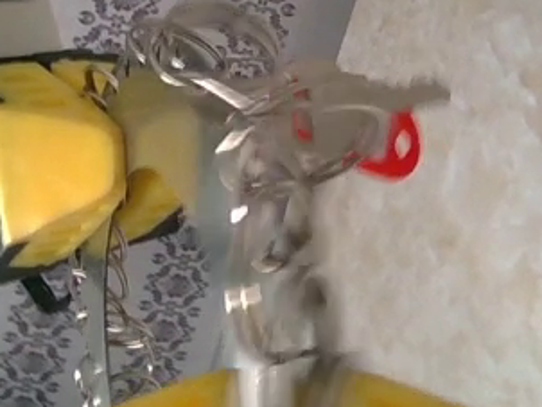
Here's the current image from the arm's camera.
camera range to the spot at pixel 228,402 (cm) = 8.3
distance from camera to the spot at pixel 85,72 (cm) = 19.7
the spot at pixel 43,225 or the spot at pixel 465,332 in front = spot at pixel 43,225
the spot at pixel 178,156 depth from viewpoint (cm) = 16.6
viewer distance to the spot at pixel 9,131 (cm) = 16.4
distance camera to the spot at pixel 99,164 (cm) = 16.2
